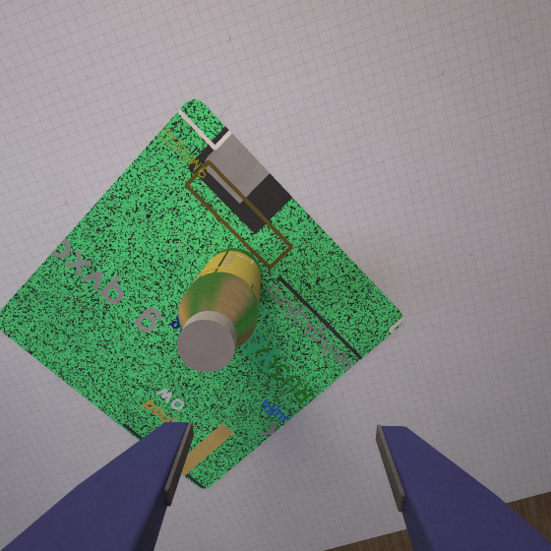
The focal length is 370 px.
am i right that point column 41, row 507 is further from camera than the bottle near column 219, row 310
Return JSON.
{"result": true}
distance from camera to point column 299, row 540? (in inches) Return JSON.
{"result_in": 16.3}
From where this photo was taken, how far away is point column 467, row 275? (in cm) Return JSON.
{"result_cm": 33.9}
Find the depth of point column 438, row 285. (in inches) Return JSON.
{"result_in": 13.4}
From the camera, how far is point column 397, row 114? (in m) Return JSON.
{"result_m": 0.304}
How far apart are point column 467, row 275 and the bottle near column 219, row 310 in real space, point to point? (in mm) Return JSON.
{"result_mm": 245}
